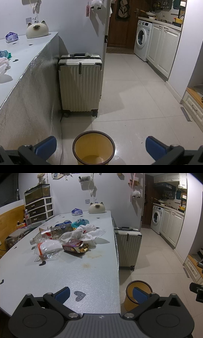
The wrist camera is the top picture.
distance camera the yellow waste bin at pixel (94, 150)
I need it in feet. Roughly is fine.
3 ft
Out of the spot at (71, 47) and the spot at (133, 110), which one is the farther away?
the spot at (133, 110)
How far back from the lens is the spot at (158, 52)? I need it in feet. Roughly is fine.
7 ft
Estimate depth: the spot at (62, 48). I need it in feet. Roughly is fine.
4 ft
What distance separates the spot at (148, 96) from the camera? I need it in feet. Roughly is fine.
6 ft
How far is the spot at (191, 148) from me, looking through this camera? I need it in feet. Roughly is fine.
3 ft
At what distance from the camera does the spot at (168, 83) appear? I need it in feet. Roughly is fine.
6 ft
